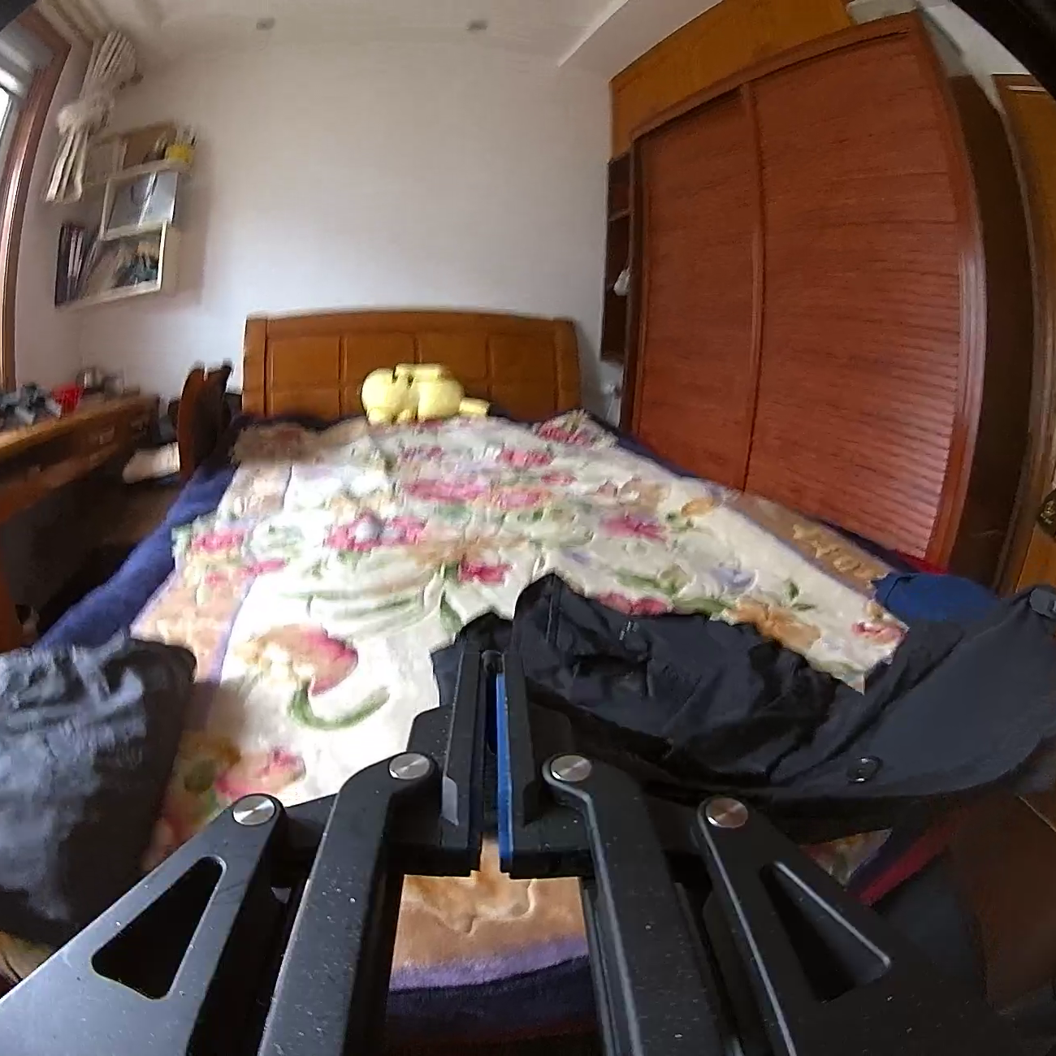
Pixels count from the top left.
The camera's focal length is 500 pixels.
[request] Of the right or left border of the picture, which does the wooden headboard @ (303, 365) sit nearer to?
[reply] left
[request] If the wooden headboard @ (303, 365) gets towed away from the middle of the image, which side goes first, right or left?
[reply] left
